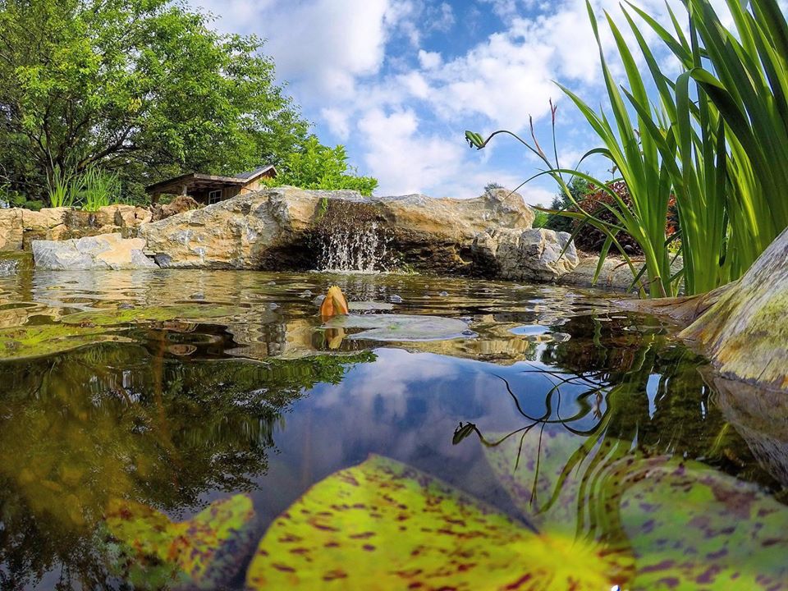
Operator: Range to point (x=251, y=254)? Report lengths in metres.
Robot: 3.33m
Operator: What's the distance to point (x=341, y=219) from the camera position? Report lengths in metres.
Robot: 3.28m
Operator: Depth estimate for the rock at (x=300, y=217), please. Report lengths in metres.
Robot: 3.26m
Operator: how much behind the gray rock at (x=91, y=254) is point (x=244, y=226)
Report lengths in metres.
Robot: 0.46m
